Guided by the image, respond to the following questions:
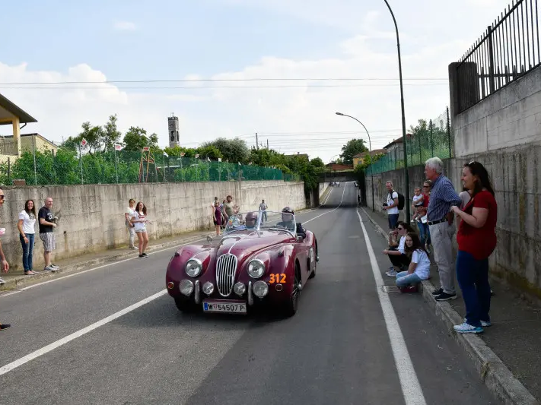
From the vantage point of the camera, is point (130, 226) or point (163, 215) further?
point (163, 215)

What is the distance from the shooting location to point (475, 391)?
423cm

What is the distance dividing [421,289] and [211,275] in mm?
3669

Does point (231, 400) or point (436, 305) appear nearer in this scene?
point (231, 400)

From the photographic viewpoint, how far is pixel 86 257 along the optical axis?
14.6 meters

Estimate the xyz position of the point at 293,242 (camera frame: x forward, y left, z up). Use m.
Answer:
(8.31, -0.38, -0.66)

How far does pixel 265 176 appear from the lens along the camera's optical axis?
46230 mm

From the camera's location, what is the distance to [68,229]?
1475cm

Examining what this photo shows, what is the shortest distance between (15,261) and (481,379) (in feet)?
36.7

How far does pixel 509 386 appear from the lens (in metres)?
3.98

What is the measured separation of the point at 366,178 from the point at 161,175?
43.2 metres

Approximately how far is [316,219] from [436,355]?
29.4m

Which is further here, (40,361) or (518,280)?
(518,280)

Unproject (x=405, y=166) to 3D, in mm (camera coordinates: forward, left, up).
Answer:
(17463, -4781, 1289)

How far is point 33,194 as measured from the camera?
13.3 metres

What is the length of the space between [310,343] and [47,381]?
2.74 meters

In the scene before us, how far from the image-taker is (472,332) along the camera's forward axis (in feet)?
17.7

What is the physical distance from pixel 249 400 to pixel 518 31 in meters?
6.62

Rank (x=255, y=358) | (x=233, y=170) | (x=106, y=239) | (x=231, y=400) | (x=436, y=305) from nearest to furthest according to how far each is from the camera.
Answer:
(x=231, y=400) < (x=255, y=358) < (x=436, y=305) < (x=106, y=239) < (x=233, y=170)

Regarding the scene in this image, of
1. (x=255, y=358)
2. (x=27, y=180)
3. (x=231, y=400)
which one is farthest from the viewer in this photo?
(x=27, y=180)

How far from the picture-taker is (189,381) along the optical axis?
15.1ft

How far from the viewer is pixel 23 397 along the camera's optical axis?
4.32 meters

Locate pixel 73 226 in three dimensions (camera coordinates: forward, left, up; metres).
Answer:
(14.99, 5.91, -0.73)
